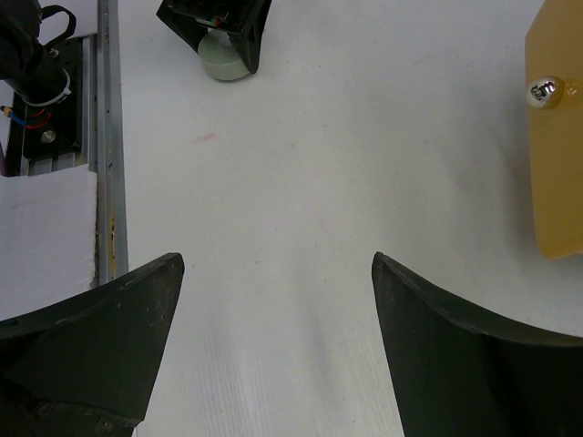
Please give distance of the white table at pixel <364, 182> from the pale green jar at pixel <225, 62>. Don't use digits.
Twenty-three centimetres
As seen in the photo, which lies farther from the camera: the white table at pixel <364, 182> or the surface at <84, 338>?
The white table at pixel <364, 182>
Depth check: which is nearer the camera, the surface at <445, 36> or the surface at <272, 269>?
The surface at <272, 269>
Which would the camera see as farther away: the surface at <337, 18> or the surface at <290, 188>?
The surface at <337, 18>
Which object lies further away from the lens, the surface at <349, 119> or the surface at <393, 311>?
The surface at <349, 119>
